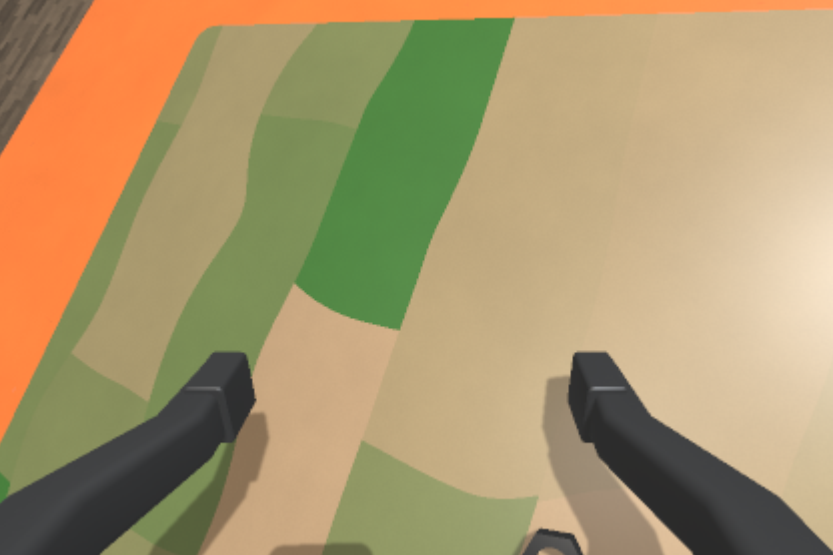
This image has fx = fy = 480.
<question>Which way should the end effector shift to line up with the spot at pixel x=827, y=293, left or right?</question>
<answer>Right.</answer>
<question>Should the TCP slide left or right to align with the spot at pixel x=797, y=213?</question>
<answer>Right.</answer>
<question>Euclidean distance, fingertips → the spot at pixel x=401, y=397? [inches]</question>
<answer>Roughly 1.2 inches.</answer>
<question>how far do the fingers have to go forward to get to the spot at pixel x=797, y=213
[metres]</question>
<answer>Roughly 0.023 metres.</answer>
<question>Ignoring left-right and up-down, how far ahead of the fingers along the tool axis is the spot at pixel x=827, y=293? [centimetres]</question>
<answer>Roughly 0.6 centimetres.</answer>
